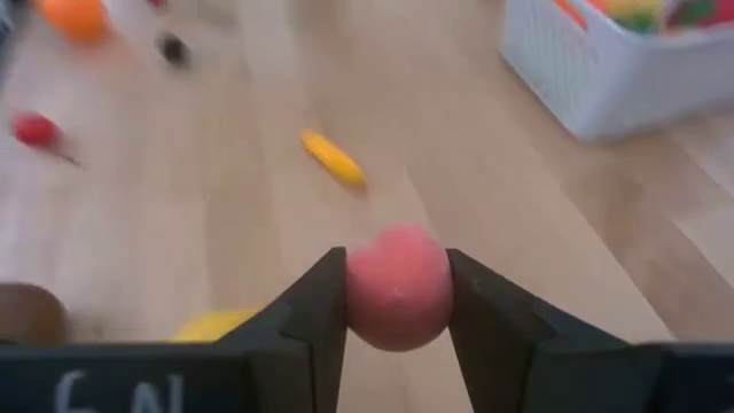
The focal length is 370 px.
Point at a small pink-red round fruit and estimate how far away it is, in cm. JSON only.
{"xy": [397, 286], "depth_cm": 9.3}
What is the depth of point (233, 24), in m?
0.39
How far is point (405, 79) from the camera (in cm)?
32.5
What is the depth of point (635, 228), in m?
0.23
